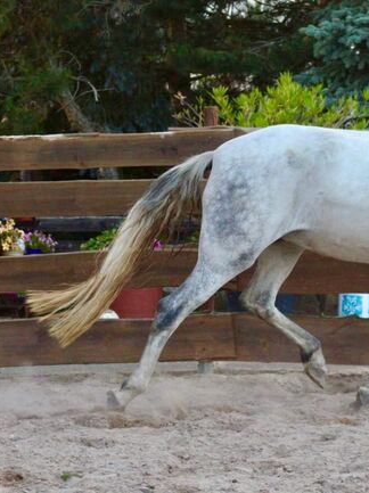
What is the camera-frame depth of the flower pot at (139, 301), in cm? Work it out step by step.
Edges: (112, 303), (159, 303)
Physical size across the view ≈ 32.5 cm
Size in pixels = 159 - 112 = 47 px
Focal length ≈ 2080 px
Depth = focal length × physical size / size in pixels = 2080 × 32.5 / 47 = 1438.3 cm
